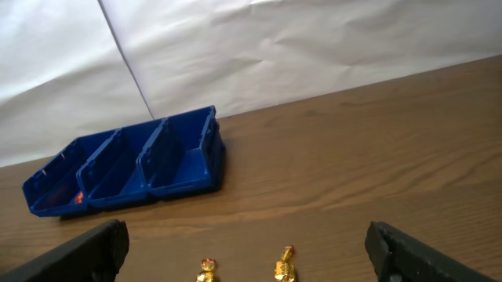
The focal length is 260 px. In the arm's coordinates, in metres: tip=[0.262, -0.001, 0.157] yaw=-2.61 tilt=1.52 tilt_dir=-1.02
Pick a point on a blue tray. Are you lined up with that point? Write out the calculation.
Blue tray: at (149, 160)
Where the gripper would land if lowered straight down: below the picture
Offset right in the picture ≈ -0.188 m
Offset up in the picture ≈ 0.244 m
Picture right, in the arm's axes = (cos(yaw), sin(yaw)) = (cos(-2.61), sin(-2.61)) = (-0.862, -0.507)
Picture up, in the arm's axes = (-sin(yaw), cos(yaw)) = (0.507, -0.862)
Move = offset right × picture right + offset up × picture up = -0.188 × (-0.862, -0.507) + 0.244 × (0.507, -0.862) = (0.286, -0.115) m
New position = tip + move = (0.262, -0.001) + (0.286, -0.115) = (0.548, -0.116) m
Distance to move = √(0.286² + (-0.115)²) = 0.308 m
Lined up (within 0.02 m)? 0.308 ≥ 0.02, so no
